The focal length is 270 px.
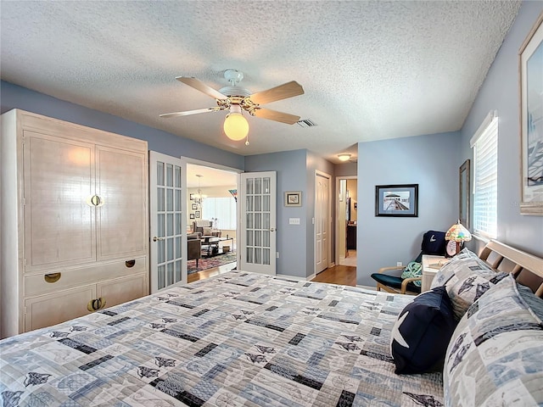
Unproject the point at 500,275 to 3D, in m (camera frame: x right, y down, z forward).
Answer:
(1.01, 0.32, 1.19)

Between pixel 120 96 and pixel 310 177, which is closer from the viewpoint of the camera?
pixel 120 96

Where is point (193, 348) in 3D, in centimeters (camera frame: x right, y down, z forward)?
(-40, 73, 137)

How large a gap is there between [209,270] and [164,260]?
8.28 feet

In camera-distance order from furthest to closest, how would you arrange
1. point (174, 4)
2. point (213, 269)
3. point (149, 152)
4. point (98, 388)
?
point (213, 269)
point (149, 152)
point (174, 4)
point (98, 388)

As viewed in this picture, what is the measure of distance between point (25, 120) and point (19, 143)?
0.20 meters

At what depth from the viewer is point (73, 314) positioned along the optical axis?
8.48 ft

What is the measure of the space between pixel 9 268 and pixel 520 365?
3.19 meters

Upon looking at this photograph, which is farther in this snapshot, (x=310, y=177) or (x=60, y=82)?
(x=310, y=177)

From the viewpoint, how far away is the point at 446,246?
11.1 ft

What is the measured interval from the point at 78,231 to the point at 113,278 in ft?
2.11

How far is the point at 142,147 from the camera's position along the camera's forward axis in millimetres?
3258

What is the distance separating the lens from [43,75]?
2.31 m

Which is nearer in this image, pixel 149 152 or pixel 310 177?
pixel 149 152

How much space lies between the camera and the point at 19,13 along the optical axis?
1.56 metres

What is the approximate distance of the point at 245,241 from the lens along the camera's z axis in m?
5.66

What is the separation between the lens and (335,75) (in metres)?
2.26

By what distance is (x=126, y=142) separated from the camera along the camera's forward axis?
308cm

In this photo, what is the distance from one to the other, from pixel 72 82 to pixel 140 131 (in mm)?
1244

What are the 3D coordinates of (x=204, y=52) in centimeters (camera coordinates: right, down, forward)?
(-48, -108, 194)

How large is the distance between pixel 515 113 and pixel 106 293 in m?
3.69

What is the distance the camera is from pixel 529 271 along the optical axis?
1.30m

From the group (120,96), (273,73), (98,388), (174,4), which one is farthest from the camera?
(120,96)
